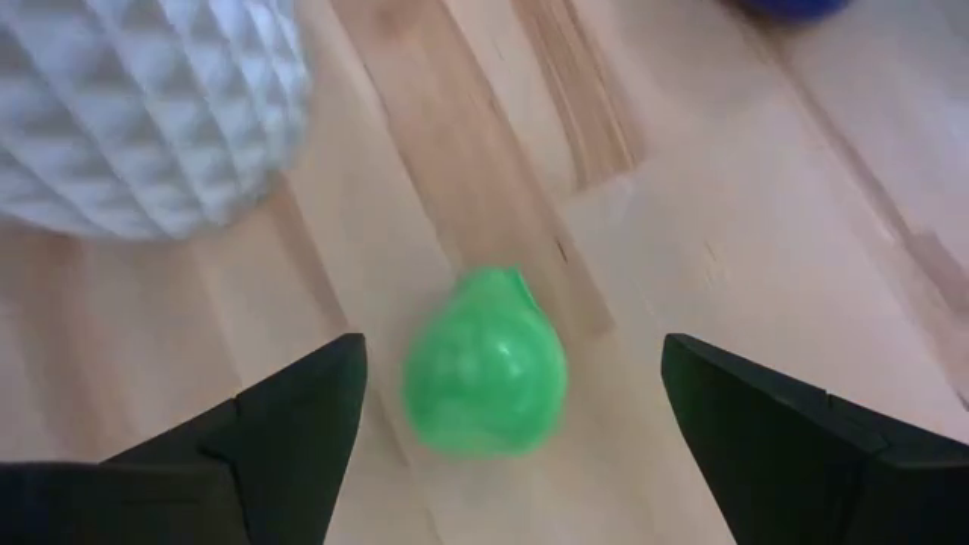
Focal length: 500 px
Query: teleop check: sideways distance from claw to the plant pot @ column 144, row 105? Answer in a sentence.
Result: The off-center distance of the plant pot from the gripper centerline is 10 centimetres to the left.
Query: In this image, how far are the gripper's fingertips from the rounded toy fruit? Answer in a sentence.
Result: From the end effector fingertips to the rounded toy fruit it is 3 centimetres.
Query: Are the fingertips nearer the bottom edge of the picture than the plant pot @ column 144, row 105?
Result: Yes.
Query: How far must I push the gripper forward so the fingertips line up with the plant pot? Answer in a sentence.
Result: For the fingertips to be even with the plant pot, the arm must advance 4 centimetres.
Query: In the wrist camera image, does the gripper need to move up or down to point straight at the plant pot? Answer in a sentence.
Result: For the jaws to point directly at the plant pot, the camera frame direction is up.
